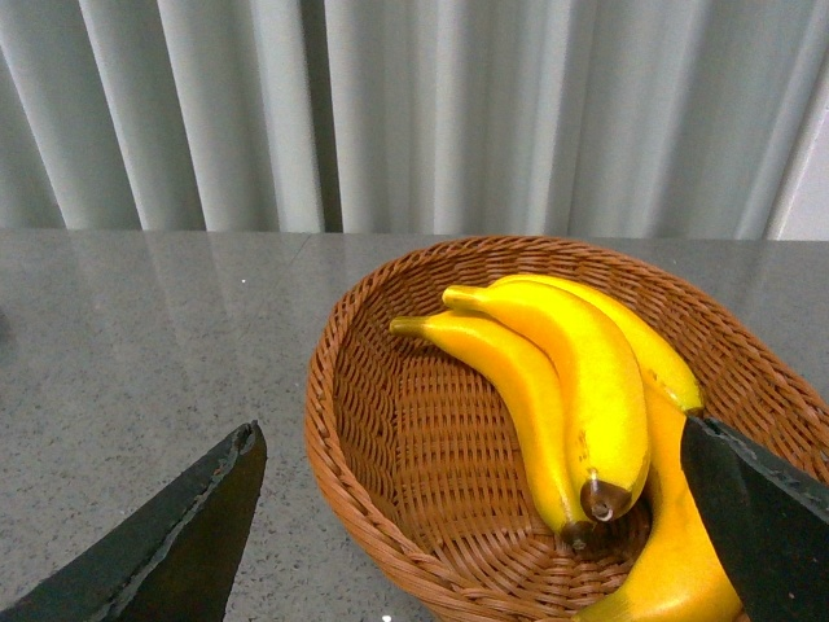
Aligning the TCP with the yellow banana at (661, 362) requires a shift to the right.
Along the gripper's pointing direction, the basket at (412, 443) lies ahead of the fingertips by 15 centimetres.
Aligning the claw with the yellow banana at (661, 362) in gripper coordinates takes 14 centimetres right and 11 centimetres down.
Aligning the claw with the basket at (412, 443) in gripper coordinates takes 1 centimetre left and 15 centimetres down.
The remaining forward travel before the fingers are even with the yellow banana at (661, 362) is 18 centimetres.
